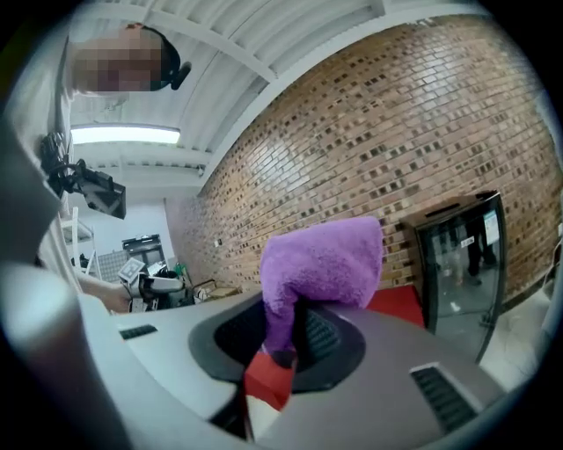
- What distance separates the spot at pixel (322,142) from the camera? No need to be exact.
- ~87cm
- Which would the camera see as farther away: the spot at pixel (202,178) or the spot at pixel (292,221)?
- the spot at pixel (202,178)
- Distance from camera to the spot at pixel (168,193) minus distance to the spot at pixel (268,225): what is it? No need to be exact.
- ~73cm
- Compute the depth of the spot at pixel (383,309) in camera coordinates. No need to be exact.
- ~41cm
- How far does the spot at pixel (309,167) lie from the point of view of this shot? No need to be exact.
- ~96cm
- Estimate the distance that separates the spot at pixel (309,167) and the spot at pixel (322,142). No need to be exact.
- ~21cm
- What is the true 3D distance from the spot at pixel (292,221) to the spot at pixel (202,178)? No need to be exact.
- ~204cm
